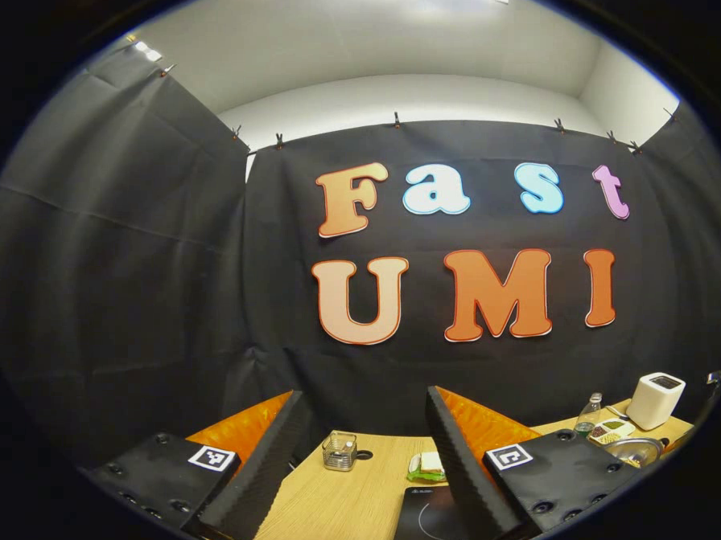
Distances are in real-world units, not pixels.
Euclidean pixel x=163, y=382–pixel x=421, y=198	1.025 m
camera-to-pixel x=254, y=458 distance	0.064 m
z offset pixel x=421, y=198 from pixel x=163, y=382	0.457 m
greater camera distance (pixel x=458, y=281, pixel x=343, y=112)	pixel x=343, y=112
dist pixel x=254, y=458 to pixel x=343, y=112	2.777 m
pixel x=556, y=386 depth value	0.612 m
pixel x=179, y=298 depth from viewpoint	0.569 m
